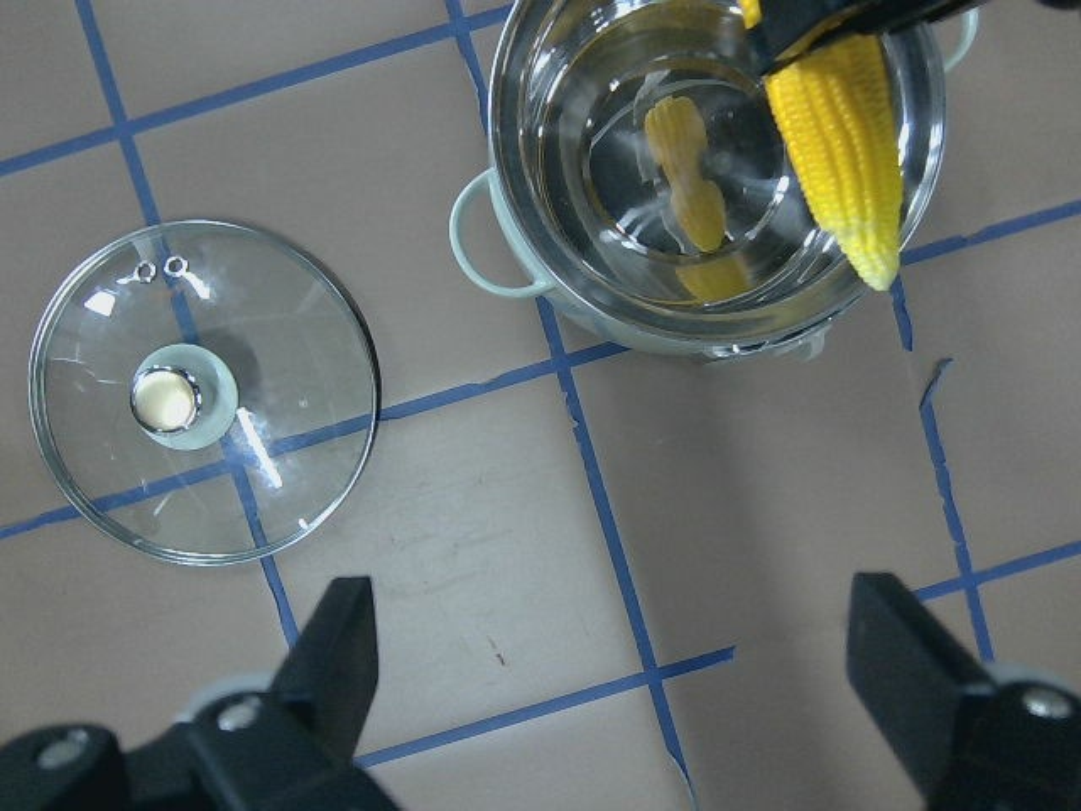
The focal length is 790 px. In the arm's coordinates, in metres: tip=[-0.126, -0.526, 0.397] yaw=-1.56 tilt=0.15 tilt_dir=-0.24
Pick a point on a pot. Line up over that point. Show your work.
Pot: at (576, 186)
Spot straight below the gripper: (563, 421)
Gap right in the picture: about 0.009 m
Gap up in the picture: about 0.153 m
Picture right, in the arm's axes = (cos(yaw), sin(yaw)) = (cos(-1.56), sin(-1.56)) = (0.011, -1.000)
Picture up, in the arm's axes = (-sin(yaw), cos(yaw)) = (1.000, 0.011)
Move = gap right * picture right + gap up * picture up = 0.009 * (0.011, -1.000) + 0.153 * (1.000, 0.011) = (0.153, -0.007) m
Goal = tip + move = (-0.126, -0.526) + (0.153, -0.007) = (0.027, -0.533) m
Distance to move = sqrt(0.153^2 + (-0.007)^2) = 0.153 m
Lined up before moving (within 0.02 m)? 0.153 >= 0.02, so no
